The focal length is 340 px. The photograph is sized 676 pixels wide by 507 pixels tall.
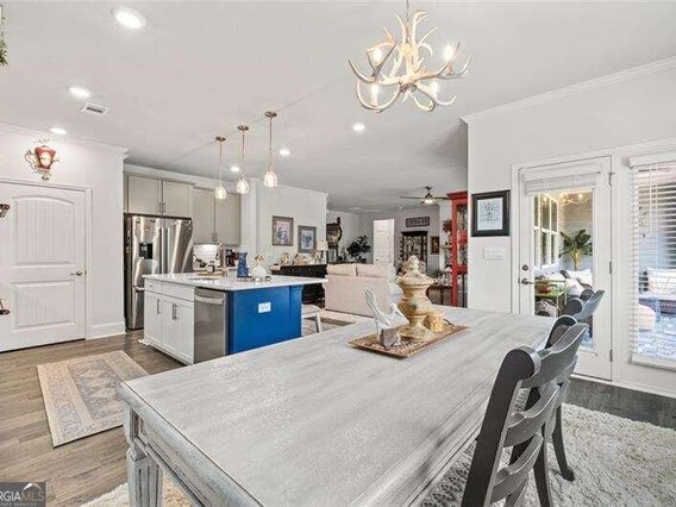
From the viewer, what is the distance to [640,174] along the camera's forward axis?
268cm

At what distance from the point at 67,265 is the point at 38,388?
210 centimetres

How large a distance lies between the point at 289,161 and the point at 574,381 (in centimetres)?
483

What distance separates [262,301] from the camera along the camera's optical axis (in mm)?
3245

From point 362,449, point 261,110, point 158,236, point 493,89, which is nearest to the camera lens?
point 362,449

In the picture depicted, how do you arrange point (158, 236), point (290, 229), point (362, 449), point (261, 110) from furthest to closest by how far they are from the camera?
point (290, 229)
point (158, 236)
point (261, 110)
point (362, 449)

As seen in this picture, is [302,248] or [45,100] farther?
[302,248]

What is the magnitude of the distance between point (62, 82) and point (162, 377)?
3317mm

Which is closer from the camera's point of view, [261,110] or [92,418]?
[92,418]

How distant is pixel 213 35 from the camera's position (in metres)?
2.37

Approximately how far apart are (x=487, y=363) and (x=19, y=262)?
5.30 m

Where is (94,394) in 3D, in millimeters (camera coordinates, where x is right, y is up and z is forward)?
(-1964, -1142, 2847)

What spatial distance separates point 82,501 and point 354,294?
4600 millimetres

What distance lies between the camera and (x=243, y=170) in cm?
637

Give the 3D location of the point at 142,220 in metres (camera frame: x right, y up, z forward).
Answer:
(-2.98, 0.50, 5.34)

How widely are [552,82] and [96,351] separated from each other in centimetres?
546

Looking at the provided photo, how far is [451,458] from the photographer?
746 millimetres

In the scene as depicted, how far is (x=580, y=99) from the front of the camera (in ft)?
9.62

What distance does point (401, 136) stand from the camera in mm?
4416

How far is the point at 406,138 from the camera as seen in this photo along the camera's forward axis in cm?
451

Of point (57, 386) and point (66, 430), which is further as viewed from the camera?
point (57, 386)

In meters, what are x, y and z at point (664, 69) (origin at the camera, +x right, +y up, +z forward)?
(2.56, 1.44, 2.55)

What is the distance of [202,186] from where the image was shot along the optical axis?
6810 millimetres
